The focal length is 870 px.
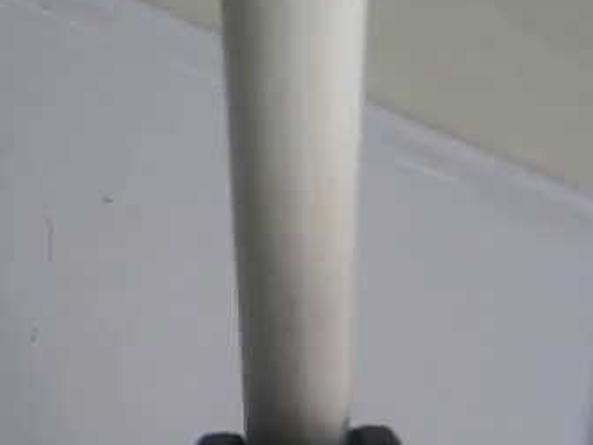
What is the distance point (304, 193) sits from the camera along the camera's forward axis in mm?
87

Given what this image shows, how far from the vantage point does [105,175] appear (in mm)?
260

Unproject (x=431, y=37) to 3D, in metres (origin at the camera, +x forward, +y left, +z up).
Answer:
(0.305, -0.047, 0.064)

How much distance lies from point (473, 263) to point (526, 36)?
90mm

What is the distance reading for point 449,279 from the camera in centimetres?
27.5

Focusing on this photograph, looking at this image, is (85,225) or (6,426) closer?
(6,426)

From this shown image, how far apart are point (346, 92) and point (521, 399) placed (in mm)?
206

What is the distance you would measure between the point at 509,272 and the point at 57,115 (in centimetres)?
14.9

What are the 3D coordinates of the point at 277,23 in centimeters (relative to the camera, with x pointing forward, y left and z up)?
(7.9, 0.2, 1.8)

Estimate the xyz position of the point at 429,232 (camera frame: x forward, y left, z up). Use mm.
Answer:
(278, -42, -3)

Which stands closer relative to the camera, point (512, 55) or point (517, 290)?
point (517, 290)

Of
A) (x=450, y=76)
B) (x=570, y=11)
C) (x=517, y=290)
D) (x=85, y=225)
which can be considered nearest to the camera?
(x=85, y=225)

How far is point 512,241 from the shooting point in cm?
28.4

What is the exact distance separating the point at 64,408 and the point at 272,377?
15.4 cm

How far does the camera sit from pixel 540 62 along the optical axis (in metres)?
0.312

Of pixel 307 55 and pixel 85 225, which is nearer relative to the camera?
pixel 307 55

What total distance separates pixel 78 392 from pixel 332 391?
0.506 ft

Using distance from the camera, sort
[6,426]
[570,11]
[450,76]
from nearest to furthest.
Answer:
[6,426]
[450,76]
[570,11]

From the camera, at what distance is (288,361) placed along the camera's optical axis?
0.098 m

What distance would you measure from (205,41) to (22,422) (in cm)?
13.1

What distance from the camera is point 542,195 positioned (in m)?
0.294

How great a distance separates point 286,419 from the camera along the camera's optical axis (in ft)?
0.332

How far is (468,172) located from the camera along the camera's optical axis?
0.948ft
